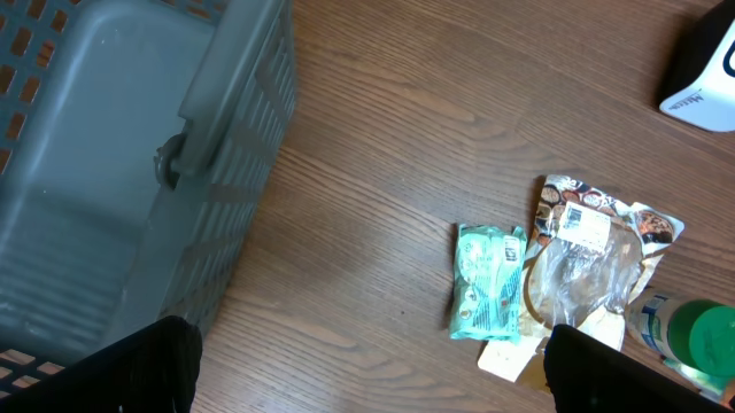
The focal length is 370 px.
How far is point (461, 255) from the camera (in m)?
0.388
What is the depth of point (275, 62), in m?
0.244
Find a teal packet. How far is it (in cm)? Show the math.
Pixel: (490, 248)
Edge pixels: (483, 340), (492, 227)
Size in pixels = √((492 − 483)² + (340 − 227)²) = 113 px
True size ≈ 11.5 cm
Distance from the camera = focal length × true size ÷ size in pixels = 370 × 11.5 ÷ 113 = 37.7 cm
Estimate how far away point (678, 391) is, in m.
0.062
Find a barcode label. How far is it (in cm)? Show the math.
Pixel: (586, 223)
Edge pixels: (562, 219), (607, 234)
Size in pixels = √((607 − 562)² + (234 − 219)²) = 47 px
True size ≈ 4.9 cm
Distance from the camera = focal length × true size ÷ size in pixels = 370 × 4.9 ÷ 47 = 38.6 cm
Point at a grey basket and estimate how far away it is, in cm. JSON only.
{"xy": [131, 72], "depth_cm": 38.1}
